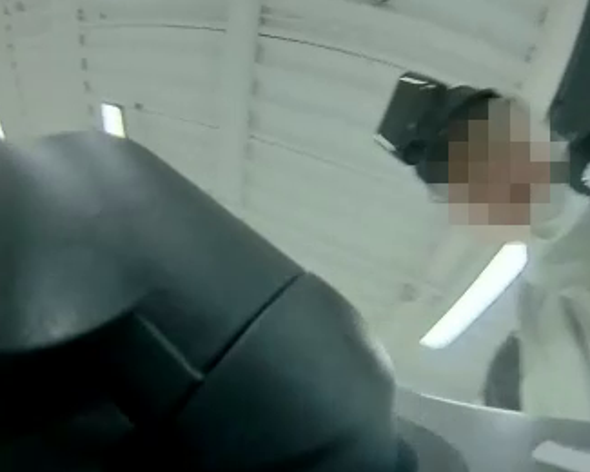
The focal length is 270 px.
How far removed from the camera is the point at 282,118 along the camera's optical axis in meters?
1.806

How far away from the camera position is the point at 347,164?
183.0cm

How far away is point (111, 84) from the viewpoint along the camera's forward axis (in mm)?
2001

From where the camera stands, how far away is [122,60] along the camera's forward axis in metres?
1.848

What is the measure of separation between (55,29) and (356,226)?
3.504 m

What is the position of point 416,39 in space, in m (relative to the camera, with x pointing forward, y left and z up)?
(1.270, -0.678, 1.076)

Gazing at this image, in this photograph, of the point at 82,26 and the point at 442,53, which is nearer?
the point at 442,53

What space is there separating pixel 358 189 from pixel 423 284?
954 millimetres

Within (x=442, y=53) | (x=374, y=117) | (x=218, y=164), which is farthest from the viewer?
(x=218, y=164)

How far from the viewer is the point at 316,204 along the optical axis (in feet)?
6.876

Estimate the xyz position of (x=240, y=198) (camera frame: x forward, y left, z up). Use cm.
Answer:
(225.7, 45.4, 31.5)

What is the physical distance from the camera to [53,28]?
178.0 cm

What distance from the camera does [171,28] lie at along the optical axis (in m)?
1.604

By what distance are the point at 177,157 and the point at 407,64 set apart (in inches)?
75.44

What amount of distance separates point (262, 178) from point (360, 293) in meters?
1.318

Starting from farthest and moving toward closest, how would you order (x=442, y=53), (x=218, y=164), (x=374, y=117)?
(x=218, y=164) → (x=374, y=117) → (x=442, y=53)

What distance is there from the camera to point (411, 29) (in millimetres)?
1252

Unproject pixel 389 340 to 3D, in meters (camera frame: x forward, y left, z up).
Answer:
(2.614, -0.964, -1.048)

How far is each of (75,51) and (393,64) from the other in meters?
2.813

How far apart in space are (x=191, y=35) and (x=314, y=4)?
2.917ft

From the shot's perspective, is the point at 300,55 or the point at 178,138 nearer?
the point at 300,55

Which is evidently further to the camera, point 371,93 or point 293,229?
point 293,229

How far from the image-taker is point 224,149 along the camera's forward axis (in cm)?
197.5
